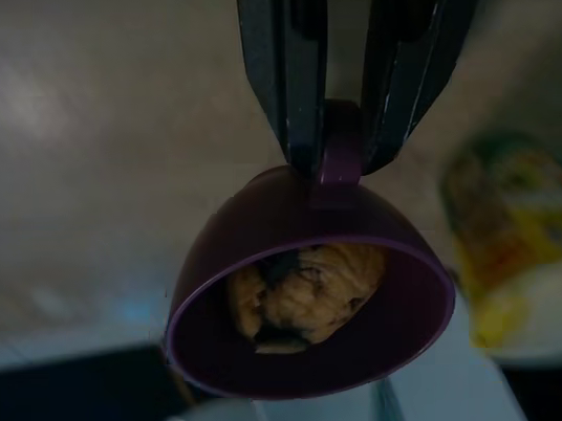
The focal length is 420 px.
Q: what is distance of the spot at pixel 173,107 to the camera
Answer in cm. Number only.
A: 19.1
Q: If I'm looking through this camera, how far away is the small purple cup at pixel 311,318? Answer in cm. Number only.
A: 15.9
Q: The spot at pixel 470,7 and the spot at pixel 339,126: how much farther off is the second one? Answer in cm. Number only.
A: 2.7
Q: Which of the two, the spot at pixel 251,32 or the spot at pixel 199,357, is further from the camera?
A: spot at pixel 199,357
